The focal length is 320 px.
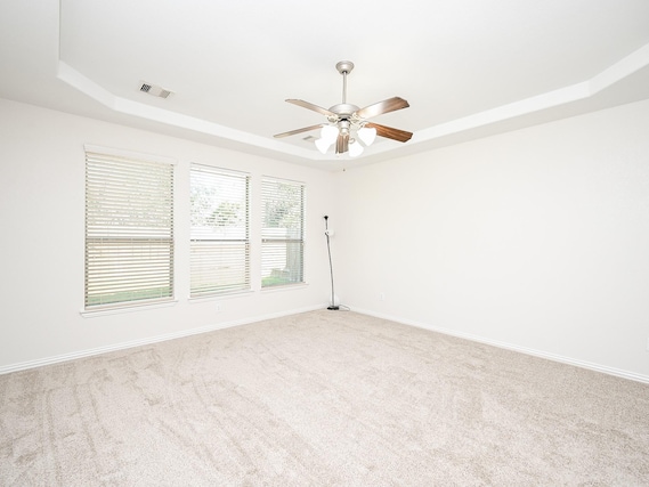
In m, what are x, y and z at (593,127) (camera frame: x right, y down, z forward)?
(2.67, -1.15, 3.15)

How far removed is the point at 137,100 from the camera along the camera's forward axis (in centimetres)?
337

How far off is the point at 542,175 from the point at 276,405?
11.7 ft

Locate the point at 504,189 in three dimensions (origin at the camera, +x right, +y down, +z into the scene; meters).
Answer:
(2.15, -0.64, 3.80)

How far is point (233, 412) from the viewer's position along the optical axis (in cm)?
235

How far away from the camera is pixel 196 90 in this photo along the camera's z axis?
3.14 m

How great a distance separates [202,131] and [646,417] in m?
4.88

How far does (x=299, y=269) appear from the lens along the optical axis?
18.4 ft

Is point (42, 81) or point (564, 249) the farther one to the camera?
point (564, 249)

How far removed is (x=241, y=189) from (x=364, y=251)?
2253mm

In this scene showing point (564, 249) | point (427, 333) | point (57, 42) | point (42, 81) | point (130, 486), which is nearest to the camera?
point (130, 486)

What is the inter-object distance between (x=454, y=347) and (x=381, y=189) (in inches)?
103

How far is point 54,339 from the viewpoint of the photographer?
3.26 meters

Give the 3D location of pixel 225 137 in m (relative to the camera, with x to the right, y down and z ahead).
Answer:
(-1.26, -1.35, 4.10)

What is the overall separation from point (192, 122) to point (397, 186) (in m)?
2.98

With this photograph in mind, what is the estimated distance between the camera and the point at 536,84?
9.60 feet

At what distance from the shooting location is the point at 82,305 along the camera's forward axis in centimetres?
342

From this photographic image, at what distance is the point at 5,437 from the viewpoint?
2025mm

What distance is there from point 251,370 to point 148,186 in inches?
97.6

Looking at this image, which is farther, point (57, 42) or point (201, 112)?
point (201, 112)

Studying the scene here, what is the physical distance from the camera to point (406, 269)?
16.0 feet

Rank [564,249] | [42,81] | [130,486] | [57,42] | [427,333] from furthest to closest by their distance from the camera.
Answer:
[427,333]
[564,249]
[42,81]
[57,42]
[130,486]

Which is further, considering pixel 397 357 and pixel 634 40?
pixel 397 357
